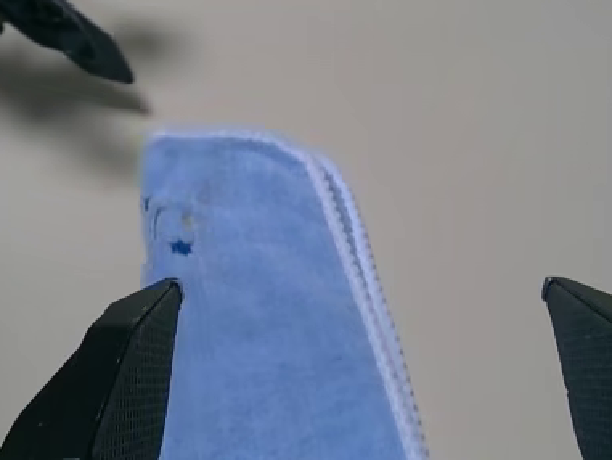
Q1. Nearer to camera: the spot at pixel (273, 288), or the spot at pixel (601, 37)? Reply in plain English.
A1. Of the spot at pixel (273, 288) and the spot at pixel (601, 37), nearest the camera position is the spot at pixel (273, 288).

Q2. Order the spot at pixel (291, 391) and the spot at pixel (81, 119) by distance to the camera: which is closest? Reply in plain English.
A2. Comparing the spot at pixel (291, 391) and the spot at pixel (81, 119), the smaller distance from the camera belongs to the spot at pixel (291, 391).

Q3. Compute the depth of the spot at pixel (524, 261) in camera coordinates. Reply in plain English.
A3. In camera coordinates, the spot at pixel (524, 261) has a depth of 31 cm.

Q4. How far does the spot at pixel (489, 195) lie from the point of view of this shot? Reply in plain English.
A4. From the lens, the spot at pixel (489, 195) is about 34 cm away.

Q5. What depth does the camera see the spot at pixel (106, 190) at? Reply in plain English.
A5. Along the camera's viewing axis, the spot at pixel (106, 190) is 35 cm out.

